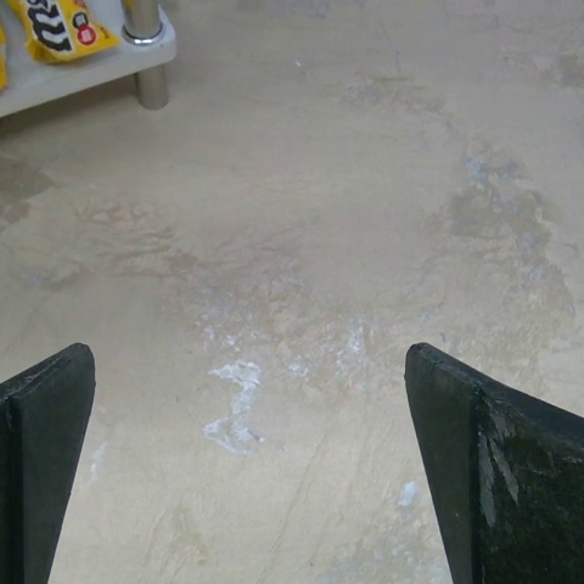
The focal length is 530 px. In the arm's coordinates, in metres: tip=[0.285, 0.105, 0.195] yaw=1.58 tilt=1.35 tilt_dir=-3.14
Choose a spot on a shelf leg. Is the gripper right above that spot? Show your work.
Shelf leg: at (144, 24)
Where the gripper would land: (244, 462)
Offset right in the picture ≈ -0.071 m
Offset up in the picture ≈ 0.272 m
Picture right, in the arm's axes = (cos(yaw), sin(yaw)) = (cos(1.58), sin(1.58)) = (-0.009, 1.000)
Picture up, in the arm's axes = (-sin(yaw), cos(yaw)) = (-1.000, -0.009)
Move = offset right × picture right + offset up × picture up = -0.071 × (-0.009, 1.000) + 0.272 × (-1.000, -0.009) = (-0.271, -0.073) m
New position = tip + move = (0.285, 0.105) + (-0.271, -0.073) = (0.014, 0.032) m
Length of the move = √((-0.271)² + (-0.073)²) = 0.281 m
Lined up (within 0.02 m)? 0.281 ≥ 0.02, so no
